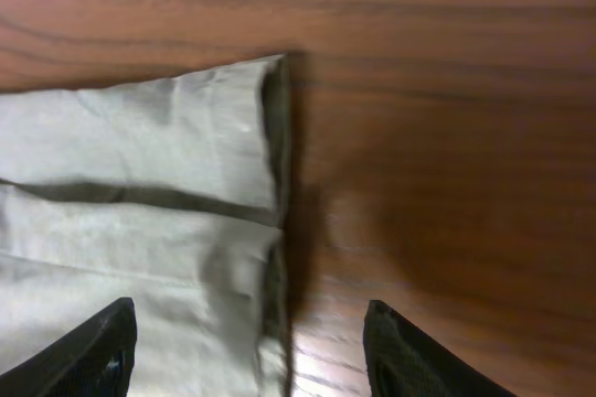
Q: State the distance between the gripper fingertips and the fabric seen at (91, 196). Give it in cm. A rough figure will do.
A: 11 centimeters
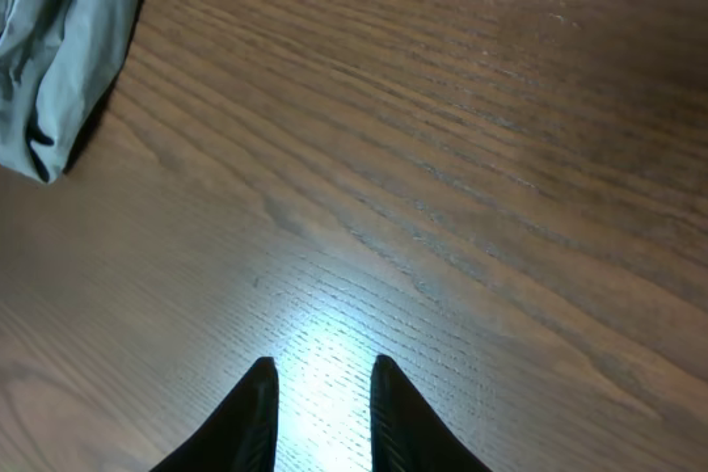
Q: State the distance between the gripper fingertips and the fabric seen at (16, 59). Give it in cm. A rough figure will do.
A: 33 centimeters
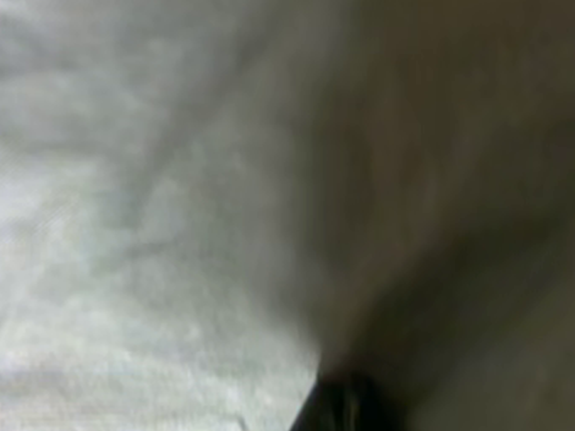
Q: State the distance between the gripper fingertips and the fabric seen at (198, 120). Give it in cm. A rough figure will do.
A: 6 centimeters
